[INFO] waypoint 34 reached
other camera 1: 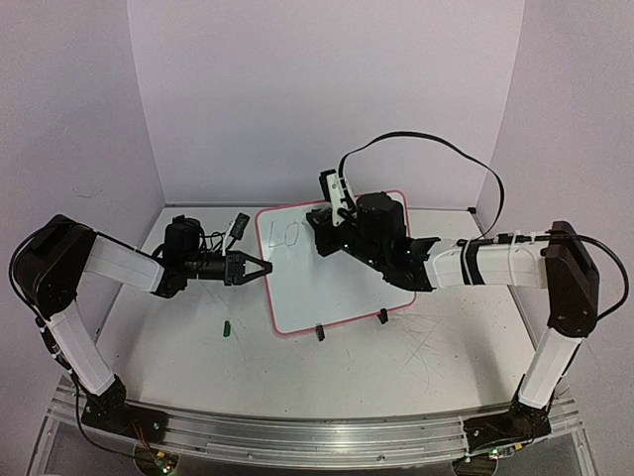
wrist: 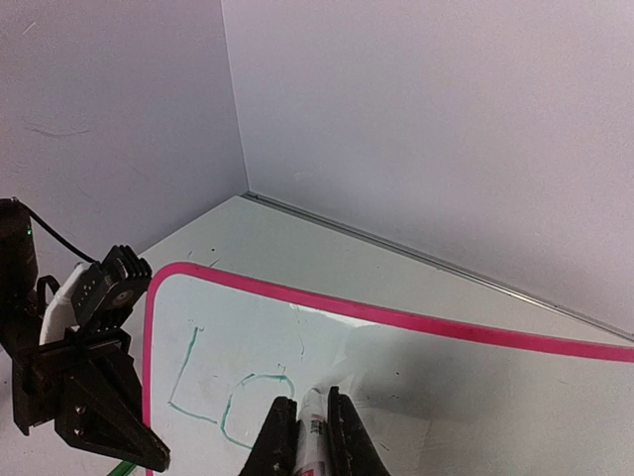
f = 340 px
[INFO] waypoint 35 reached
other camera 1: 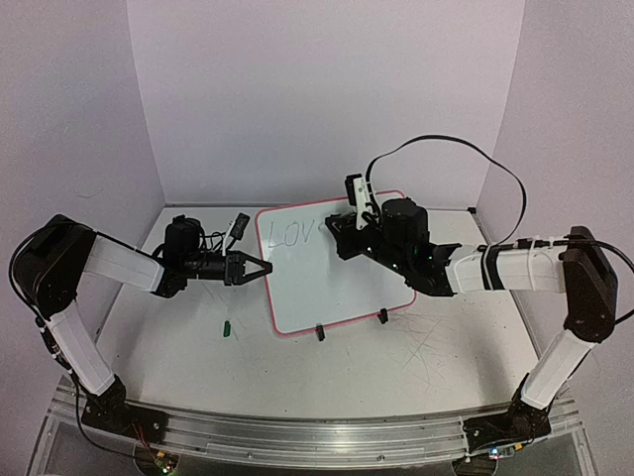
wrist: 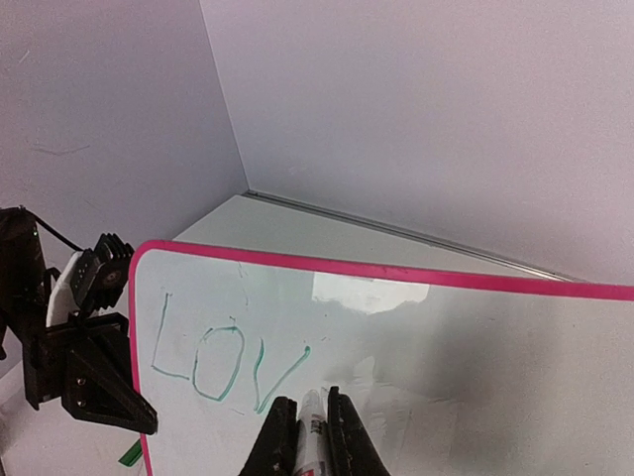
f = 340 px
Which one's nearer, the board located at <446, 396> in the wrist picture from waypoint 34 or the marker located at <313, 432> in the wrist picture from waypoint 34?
The closer one is the marker.
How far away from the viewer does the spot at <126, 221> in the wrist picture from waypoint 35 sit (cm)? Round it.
It's 61 cm away.
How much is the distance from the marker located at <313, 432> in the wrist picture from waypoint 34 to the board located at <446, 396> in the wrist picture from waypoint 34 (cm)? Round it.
Roughly 7 cm.
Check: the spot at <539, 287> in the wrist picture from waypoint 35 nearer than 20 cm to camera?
yep
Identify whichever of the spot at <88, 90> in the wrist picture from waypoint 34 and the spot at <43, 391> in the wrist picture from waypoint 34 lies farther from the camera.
the spot at <88, 90> in the wrist picture from waypoint 34
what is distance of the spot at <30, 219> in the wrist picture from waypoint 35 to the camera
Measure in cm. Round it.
Depth: 22 cm.
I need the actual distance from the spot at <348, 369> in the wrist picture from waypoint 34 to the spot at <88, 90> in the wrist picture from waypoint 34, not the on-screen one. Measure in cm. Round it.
57 cm
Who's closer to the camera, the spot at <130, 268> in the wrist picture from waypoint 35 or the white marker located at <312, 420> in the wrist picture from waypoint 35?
The white marker located at <312, 420> in the wrist picture from waypoint 35 is in front.
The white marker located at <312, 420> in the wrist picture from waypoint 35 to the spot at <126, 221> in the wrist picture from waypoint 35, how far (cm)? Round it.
I'd say 65 cm.
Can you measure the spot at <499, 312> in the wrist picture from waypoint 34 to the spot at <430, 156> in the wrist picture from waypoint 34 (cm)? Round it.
That's roughly 25 cm.
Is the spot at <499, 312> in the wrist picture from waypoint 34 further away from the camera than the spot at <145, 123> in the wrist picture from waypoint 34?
nope
